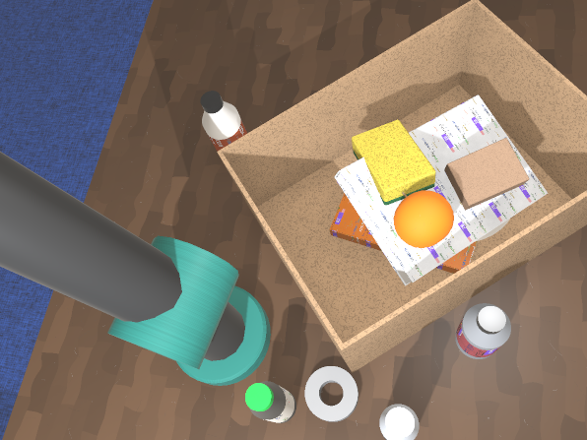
Q1. In this image, is the point at (333, 157) over 50 inches away from the camera? Write 1 for yes and 0 for no.
A1. 0

Q2. Is the box seen at (486, 173) or is the point at (395, 416) the farther one from the camera?
A2. The box seen at (486, 173).

Q3. Find the distance between the sponge seen at (394, 161) and the camera.
A3. 24.7 inches.

Q4. what is distance of the point at (509, 280) to the camera
A4. 27.4 inches.

